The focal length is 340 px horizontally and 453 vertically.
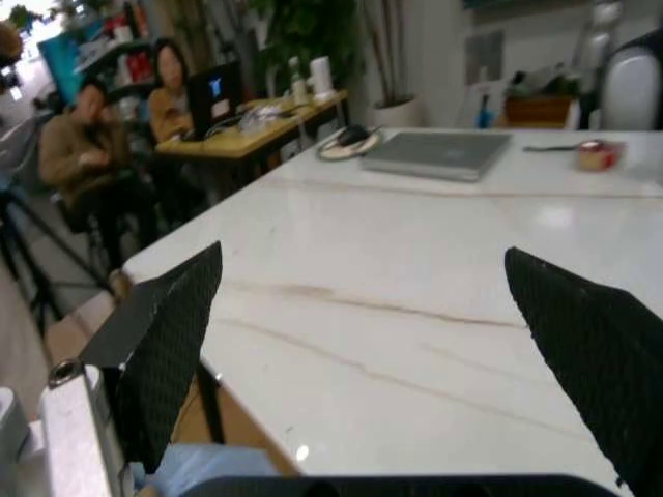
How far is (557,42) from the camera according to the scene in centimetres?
198.0

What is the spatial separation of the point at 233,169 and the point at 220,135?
1.065 feet

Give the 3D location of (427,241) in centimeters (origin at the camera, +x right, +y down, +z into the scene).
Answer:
(16.5, -0.9, 56.1)

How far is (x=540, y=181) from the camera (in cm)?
61.6

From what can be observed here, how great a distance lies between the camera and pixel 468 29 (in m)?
2.312

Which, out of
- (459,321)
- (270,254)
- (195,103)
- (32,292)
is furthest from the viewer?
(195,103)

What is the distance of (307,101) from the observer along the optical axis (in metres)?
1.857

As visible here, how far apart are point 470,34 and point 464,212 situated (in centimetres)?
215.6

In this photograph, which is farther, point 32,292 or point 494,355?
point 32,292

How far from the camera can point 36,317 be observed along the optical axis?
1.243 m

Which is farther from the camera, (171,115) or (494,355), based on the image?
(171,115)

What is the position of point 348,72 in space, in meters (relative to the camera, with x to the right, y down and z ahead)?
(0.182, -1.222, 3.101)

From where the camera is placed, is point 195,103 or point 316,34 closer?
point 195,103

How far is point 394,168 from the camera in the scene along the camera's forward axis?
80.8 centimetres

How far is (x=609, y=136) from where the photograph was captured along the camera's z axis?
68.3 cm

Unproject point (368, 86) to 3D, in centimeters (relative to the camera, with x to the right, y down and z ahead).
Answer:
(36.1, -111.7, 306.9)

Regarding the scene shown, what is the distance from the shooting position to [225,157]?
1623 millimetres

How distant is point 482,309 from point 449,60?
8.039 feet

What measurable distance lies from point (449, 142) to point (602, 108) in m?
0.334

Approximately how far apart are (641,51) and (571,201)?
39.3cm

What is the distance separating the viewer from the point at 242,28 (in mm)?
3214

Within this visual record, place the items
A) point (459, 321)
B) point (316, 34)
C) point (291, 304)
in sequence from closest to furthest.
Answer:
1. point (459, 321)
2. point (291, 304)
3. point (316, 34)

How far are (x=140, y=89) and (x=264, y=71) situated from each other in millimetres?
1079
